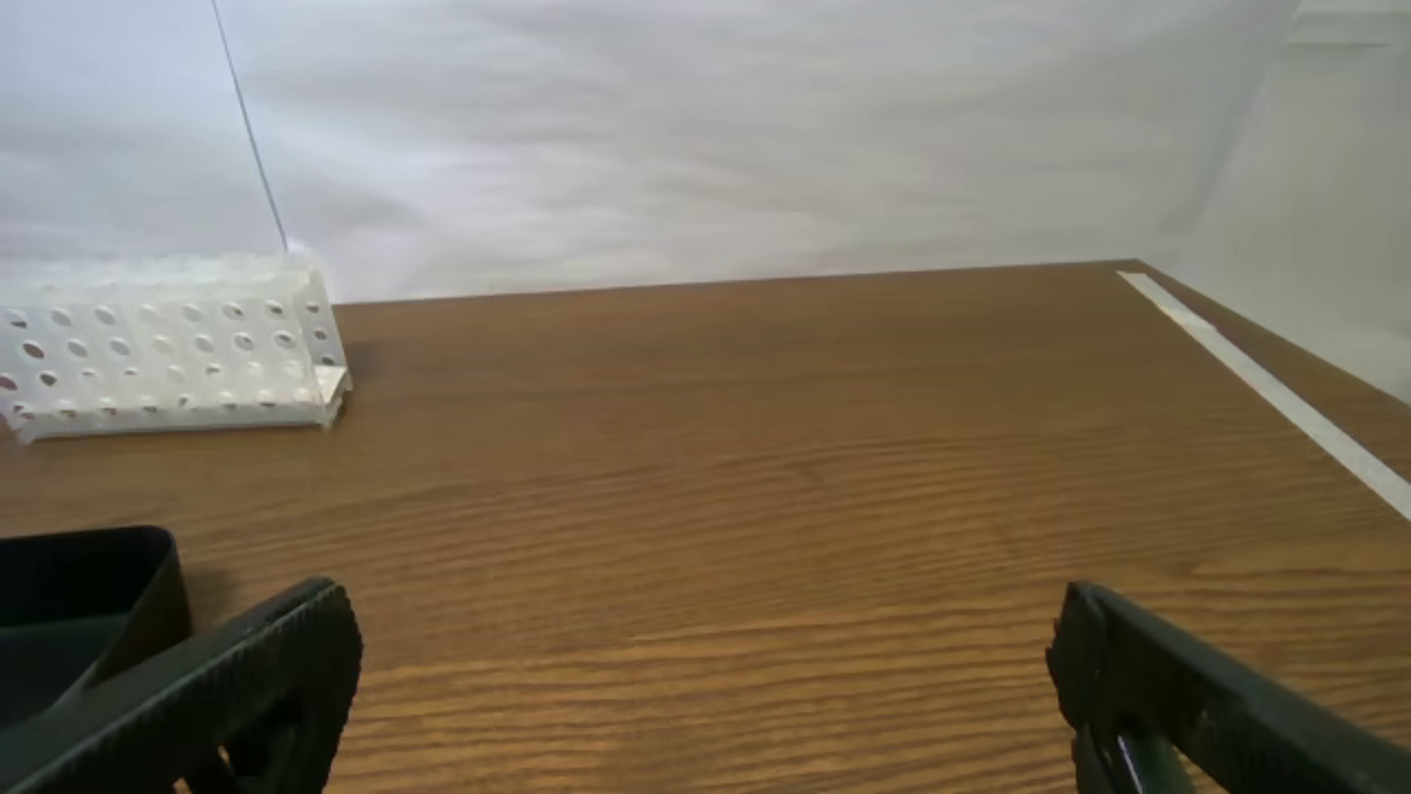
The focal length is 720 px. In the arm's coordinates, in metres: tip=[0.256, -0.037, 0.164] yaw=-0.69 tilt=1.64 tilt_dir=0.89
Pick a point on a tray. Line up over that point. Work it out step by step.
Tray: at (80, 578)
Going straight down, the gripper lands: below the picture
Error right in the picture ~ -0.272 m
Error up in the picture ~ 0.133 m
Picture right, in the arm's axes = (cos(yaw), sin(yaw)) = (cos(-0.69), sin(-0.69)) = (0.771, -0.637)
Picture up, in the arm's axes = (-sin(yaw), cos(yaw)) = (0.637, 0.771)
Move = error right * picture right + error up * picture up = -0.272 * (0.771, -0.637) + 0.133 * (0.637, 0.771) = (-0.125, 0.276) m
New position = tip + move = (0.256, -0.037) + (-0.125, 0.276) = (0.131, 0.239) m
Distance to move = sqrt((-0.125)**2 + 0.276**2) = 0.303 m
Already lined up (within 0.02 m)? 0.303 >= 0.02, so no
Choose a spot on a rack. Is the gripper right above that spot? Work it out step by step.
Rack: at (170, 349)
Going straight down, the gripper lands: below the picture
Error right in the picture ~ -0.323 m
Error up in the picture ~ 0.274 m
Picture right, in the arm's axes = (cos(yaw), sin(yaw)) = (cos(-0.69), sin(-0.69)) = (0.771, -0.637)
Picture up, in the arm's axes = (-sin(yaw), cos(yaw)) = (0.637, 0.771)
Move = error right * picture right + error up * picture up = -0.323 * (0.771, -0.637) + 0.274 * (0.637, 0.771) = (-0.074, 0.417) m
New position = tip + move = (0.256, -0.037) + (-0.074, 0.417) = (0.182, 0.380) m
Distance to move = sqrt((-0.074)**2 + 0.417**2) = 0.424 m
Lined up (within 0.02 m)? 0.424 >= 0.02, so no
